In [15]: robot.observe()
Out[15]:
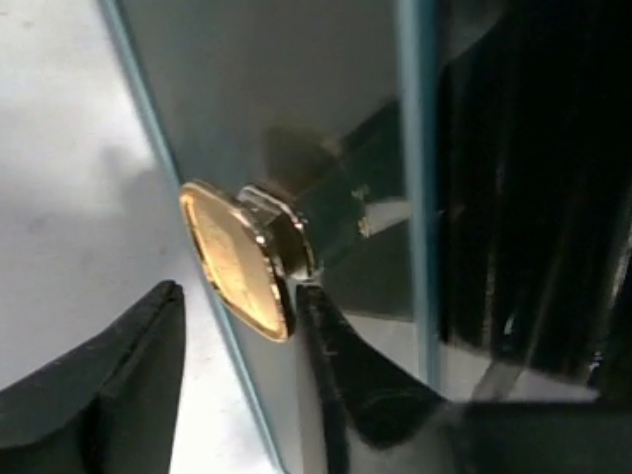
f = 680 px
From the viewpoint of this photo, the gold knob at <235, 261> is 0.14m away.
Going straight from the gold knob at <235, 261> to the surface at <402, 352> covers 0.04m.
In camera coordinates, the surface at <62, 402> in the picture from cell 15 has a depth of 0.08m.
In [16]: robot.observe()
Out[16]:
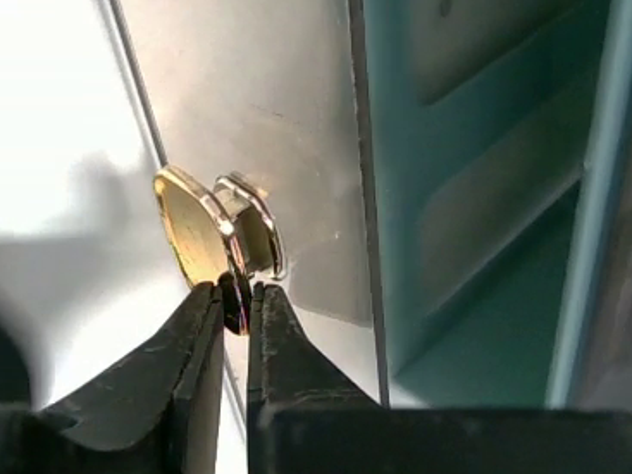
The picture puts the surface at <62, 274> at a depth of 0.16m.
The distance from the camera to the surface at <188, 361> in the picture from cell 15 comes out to 0.21m.
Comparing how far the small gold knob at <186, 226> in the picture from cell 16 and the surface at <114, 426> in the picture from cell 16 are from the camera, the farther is the small gold knob at <186, 226> in the picture from cell 16.
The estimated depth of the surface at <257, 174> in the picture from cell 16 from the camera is 0.20m.
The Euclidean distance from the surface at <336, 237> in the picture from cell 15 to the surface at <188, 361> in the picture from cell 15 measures 0.10m.
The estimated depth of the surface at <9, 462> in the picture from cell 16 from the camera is 0.03m.
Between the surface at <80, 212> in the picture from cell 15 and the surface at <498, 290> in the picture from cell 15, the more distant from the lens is the surface at <80, 212> in the picture from cell 15.
